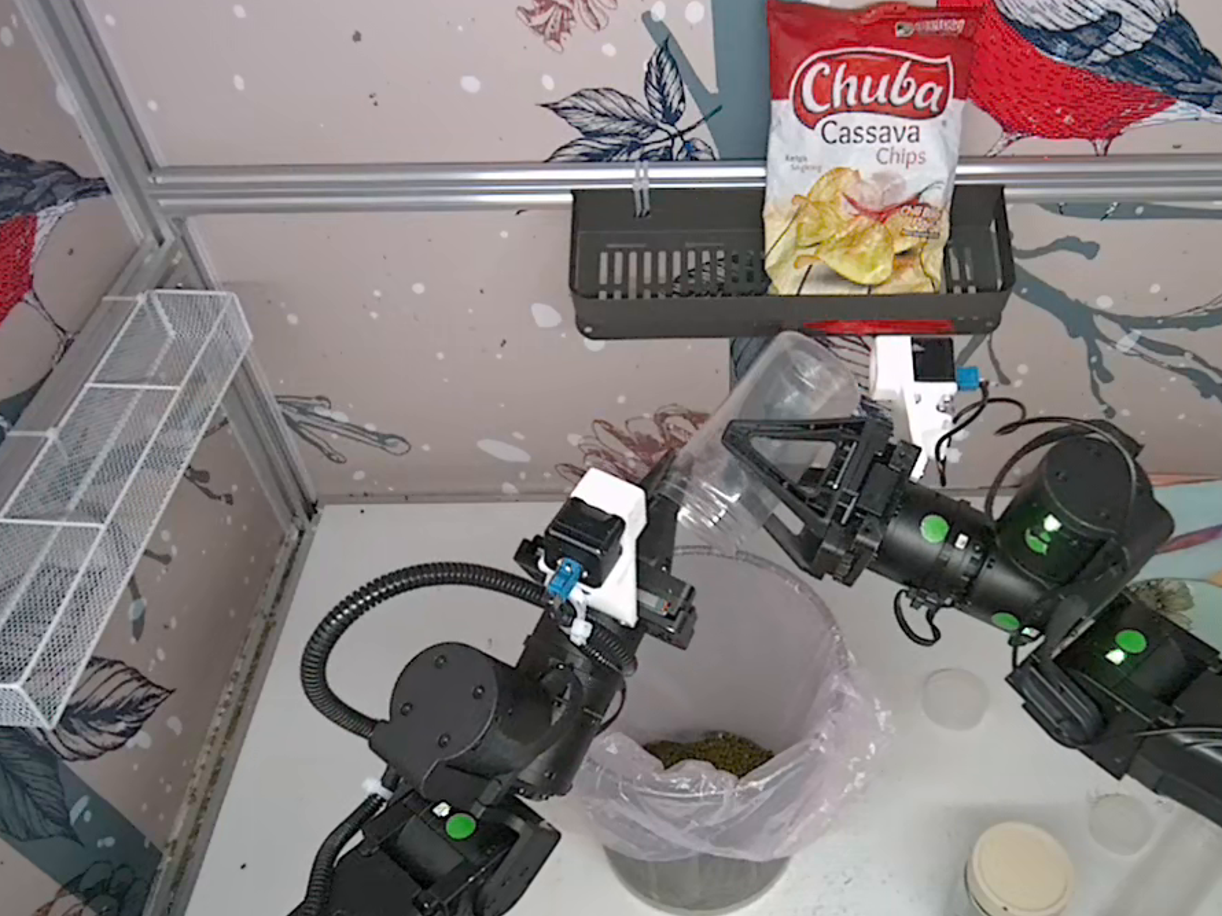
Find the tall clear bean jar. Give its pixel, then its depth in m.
(1163, 871), 0.919 m
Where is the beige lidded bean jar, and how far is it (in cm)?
(1016, 876), 77.0 cm
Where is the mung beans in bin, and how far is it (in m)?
(716, 747), 0.995 m
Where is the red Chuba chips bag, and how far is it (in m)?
(861, 177), 0.883 m
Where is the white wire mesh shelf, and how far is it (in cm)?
(117, 426), 87.2 cm
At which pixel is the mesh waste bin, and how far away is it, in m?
(689, 885), 0.849 m
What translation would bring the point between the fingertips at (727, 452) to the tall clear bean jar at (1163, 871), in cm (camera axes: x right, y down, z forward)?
40.3, 34.2, 33.7
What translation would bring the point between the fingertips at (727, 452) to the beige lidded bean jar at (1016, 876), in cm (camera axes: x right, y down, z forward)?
22.4, 30.3, 18.9
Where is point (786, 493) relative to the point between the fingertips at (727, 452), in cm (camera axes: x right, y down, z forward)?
3.1, 2.9, -5.3
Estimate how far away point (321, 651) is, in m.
0.413
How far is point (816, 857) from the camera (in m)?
0.932
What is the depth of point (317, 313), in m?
1.097
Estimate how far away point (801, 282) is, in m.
0.906
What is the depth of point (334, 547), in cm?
122.5
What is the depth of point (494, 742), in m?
0.456
